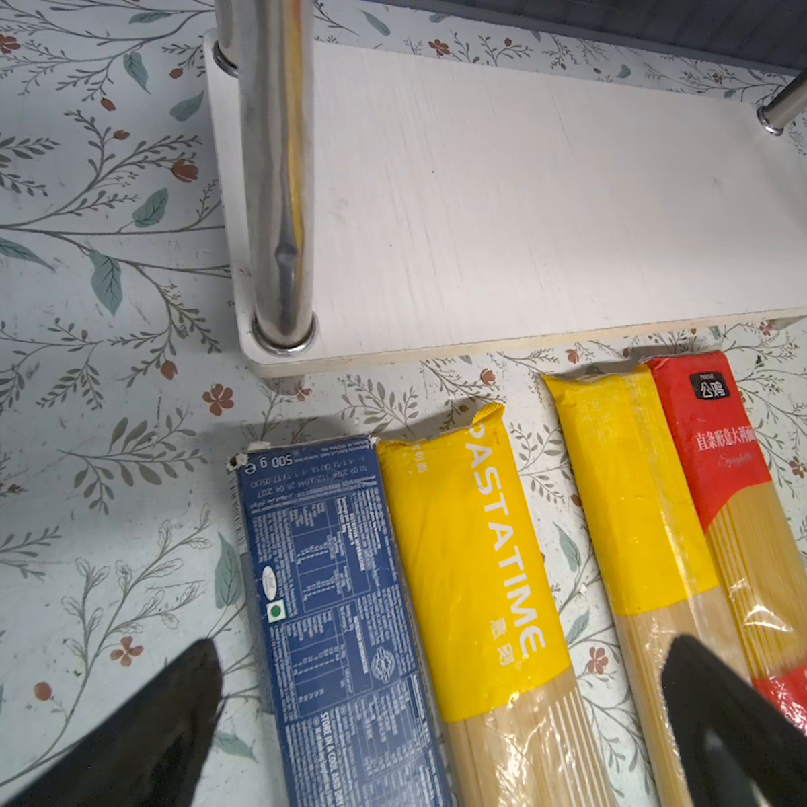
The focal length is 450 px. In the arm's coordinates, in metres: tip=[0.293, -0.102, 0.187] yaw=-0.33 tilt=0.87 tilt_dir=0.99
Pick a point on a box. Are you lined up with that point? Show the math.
Box: pixel (350, 693)
Where the gripper would land, going straight down: (355, 625)
Gap right in the image: about -0.001 m
Gap up in the image: about -0.027 m
Image right, in the arm's axes = (cos(yaw), sin(yaw)) = (cos(-0.33), sin(-0.33)) = (0.946, -0.324)
Image up, in the arm's axes = (-sin(yaw), cos(yaw)) = (0.324, 0.946)
Move = gap right * image right + gap up * image up = -0.001 * (0.946, -0.324) + (-0.027) * (0.324, 0.946) = (-0.010, -0.025) m
Target = tip + move = (0.293, -0.102) + (-0.010, -0.025) = (0.283, -0.127) m
Length of the move = sqrt((-0.010)^2 + (-0.025)^2) = 0.027 m
Lined up (within 0.02 m)? 0.027 >= 0.02, so no
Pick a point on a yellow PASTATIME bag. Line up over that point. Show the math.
Yellow PASTATIME bag: pixel (457, 506)
Where the gripper would land, going straight down: (355, 625)
Gap right in the image: about 0.056 m
Gap up in the image: about 0.057 m
Image right, in the arm's axes = (cos(yaw), sin(yaw)) = (cos(-0.33), sin(-0.33)) = (0.946, -0.324)
Image up, in the arm's axes = (-sin(yaw), cos(yaw)) = (0.324, 0.946)
Move = gap right * image right + gap up * image up = 0.056 * (0.946, -0.324) + 0.057 * (0.324, 0.946) = (0.071, 0.036) m
Target = tip + move = (0.293, -0.102) + (0.071, 0.036) = (0.364, -0.066) m
Length of the move = sqrt(0.071^2 + 0.036^2) = 0.080 m
Lined up to begin with (within 0.02 m)? 0.080 >= 0.02, so no
